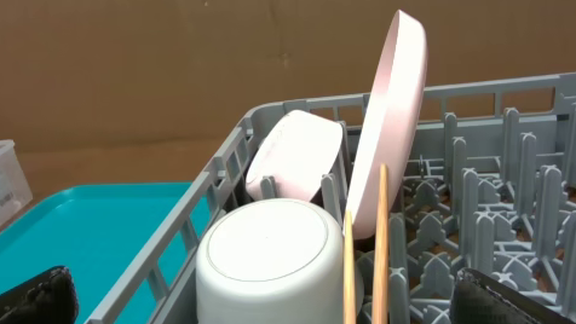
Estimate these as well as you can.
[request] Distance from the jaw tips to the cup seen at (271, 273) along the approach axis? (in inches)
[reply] 4.1 inches
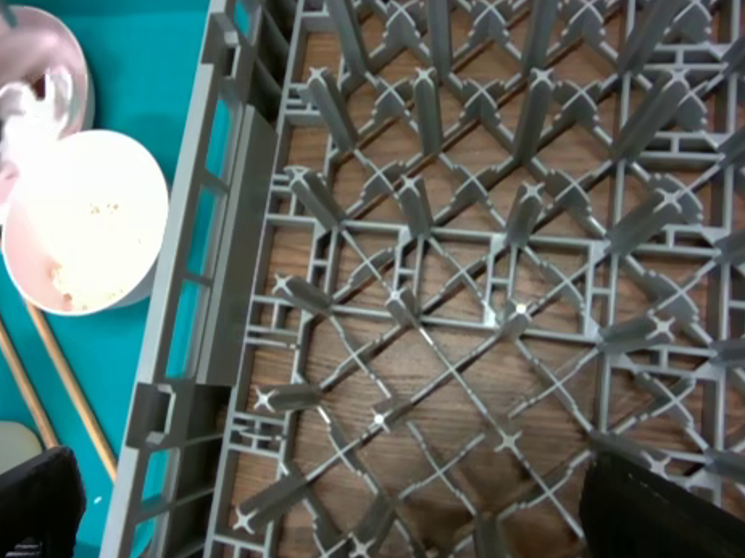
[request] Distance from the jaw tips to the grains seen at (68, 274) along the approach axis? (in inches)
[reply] 9.9 inches
